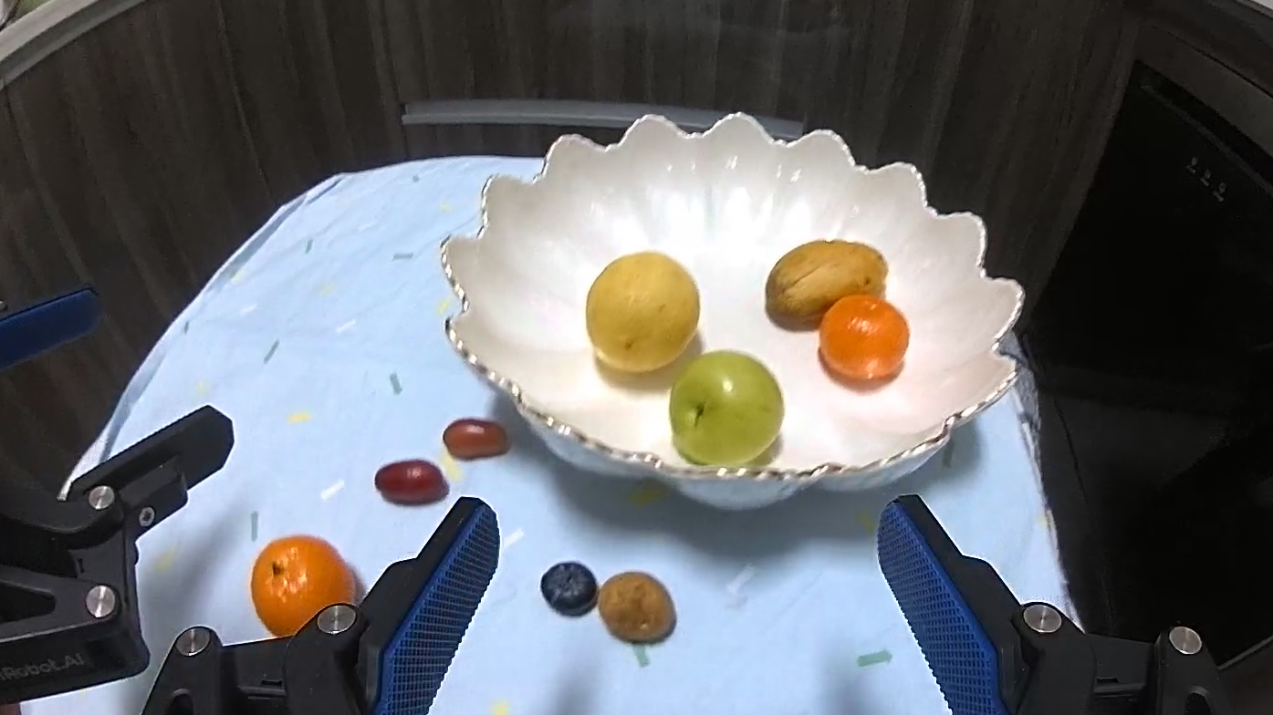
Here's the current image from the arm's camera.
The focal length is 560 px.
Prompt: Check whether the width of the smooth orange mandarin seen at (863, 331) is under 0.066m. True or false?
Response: true

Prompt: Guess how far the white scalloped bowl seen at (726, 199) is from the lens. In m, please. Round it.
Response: 0.37

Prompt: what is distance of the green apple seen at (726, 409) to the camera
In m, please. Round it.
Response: 0.22

